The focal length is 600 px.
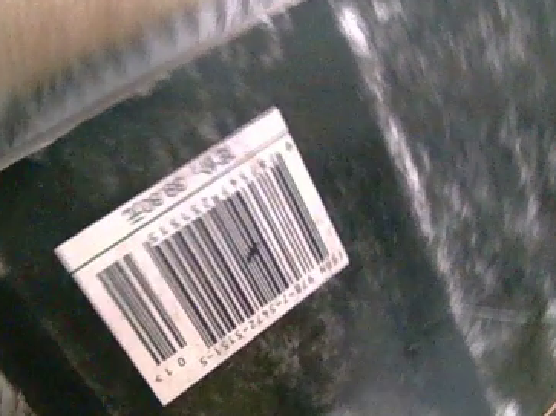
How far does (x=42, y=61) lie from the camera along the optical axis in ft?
0.283

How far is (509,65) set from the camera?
116 millimetres

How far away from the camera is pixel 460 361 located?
0.118 m

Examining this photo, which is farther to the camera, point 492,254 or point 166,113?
point 492,254

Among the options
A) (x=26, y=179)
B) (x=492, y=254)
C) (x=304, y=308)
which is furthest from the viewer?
(x=492, y=254)

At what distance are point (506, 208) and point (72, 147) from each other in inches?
3.28

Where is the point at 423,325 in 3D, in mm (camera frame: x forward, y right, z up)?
(112, 27, -22)

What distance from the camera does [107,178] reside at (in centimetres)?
8.0

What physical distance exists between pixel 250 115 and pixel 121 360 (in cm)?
4.0

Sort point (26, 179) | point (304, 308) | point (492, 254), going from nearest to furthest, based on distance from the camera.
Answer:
point (26, 179) < point (304, 308) < point (492, 254)

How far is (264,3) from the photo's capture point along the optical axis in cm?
10.4

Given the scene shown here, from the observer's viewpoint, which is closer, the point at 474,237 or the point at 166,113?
the point at 166,113

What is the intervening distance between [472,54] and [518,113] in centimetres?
1.7

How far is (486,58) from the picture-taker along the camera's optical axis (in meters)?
0.112

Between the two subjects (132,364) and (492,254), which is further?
(492,254)

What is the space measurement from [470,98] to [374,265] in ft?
0.118

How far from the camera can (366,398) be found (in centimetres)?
10.6

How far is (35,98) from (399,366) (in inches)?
3.03

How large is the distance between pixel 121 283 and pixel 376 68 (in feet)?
0.176

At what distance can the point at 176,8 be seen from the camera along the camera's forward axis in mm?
96

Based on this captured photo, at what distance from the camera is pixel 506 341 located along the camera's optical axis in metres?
0.124

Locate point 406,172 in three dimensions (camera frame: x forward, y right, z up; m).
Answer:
(0.106, 0.022, 0.006)

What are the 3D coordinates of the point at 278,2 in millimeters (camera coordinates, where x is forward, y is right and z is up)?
(105, 0, 36)
